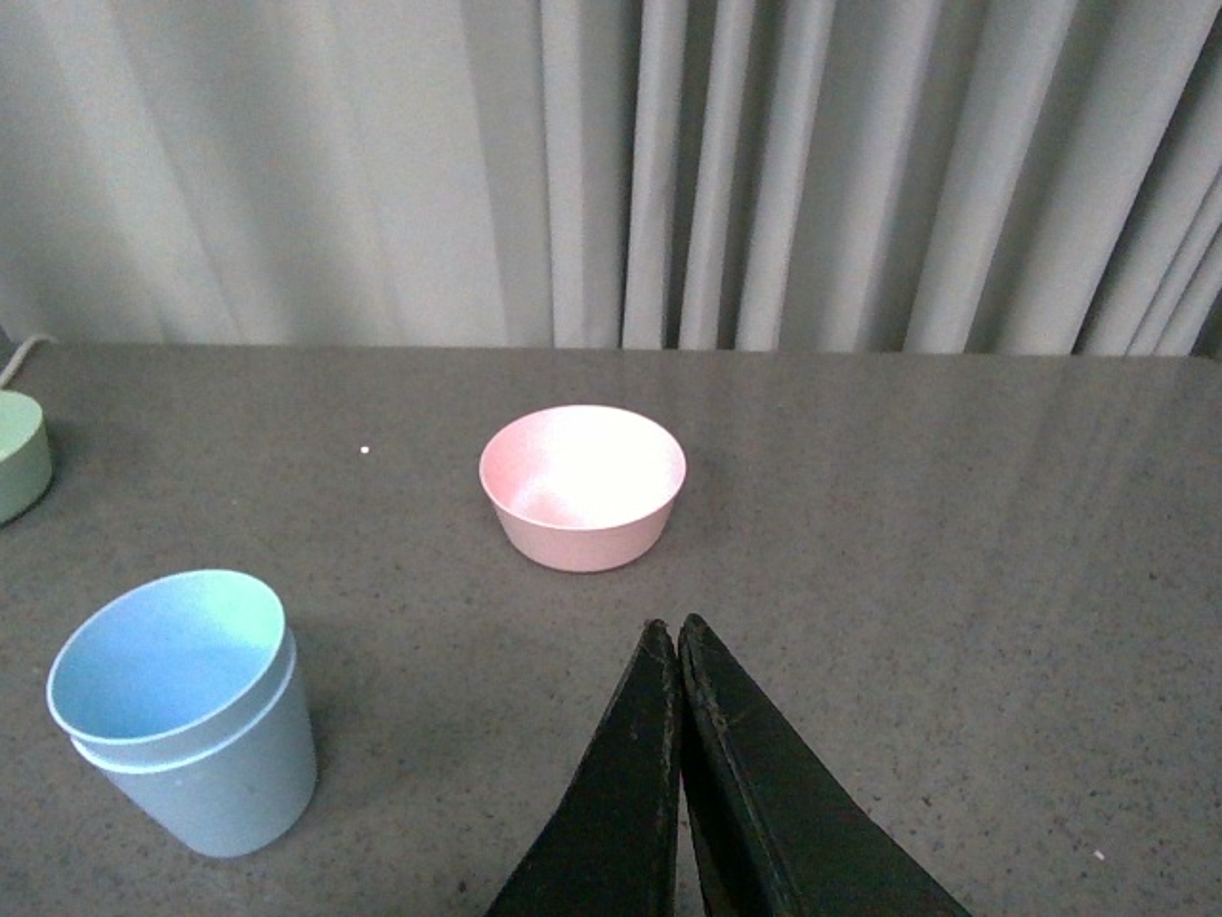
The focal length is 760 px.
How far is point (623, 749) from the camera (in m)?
0.073
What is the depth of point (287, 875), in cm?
30.0
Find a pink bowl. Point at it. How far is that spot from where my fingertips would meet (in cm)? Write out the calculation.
Where the fingertips would meet: at (671, 638), depth ≈ 10.0 cm
Pink bowl: at (583, 478), depth ≈ 50.5 cm
Ahead = object depth - fingertip depth = 50.5 - 10.0 = 40.5 cm
Right of the fingertips ≈ -2.6 cm
Down from the fingertips ≈ -1.5 cm
Total distance = √(ahead² + right² + down²) = √(40.5² + (-2.6)² + (-1.5)²) = 40.6 cm
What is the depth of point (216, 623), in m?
0.314
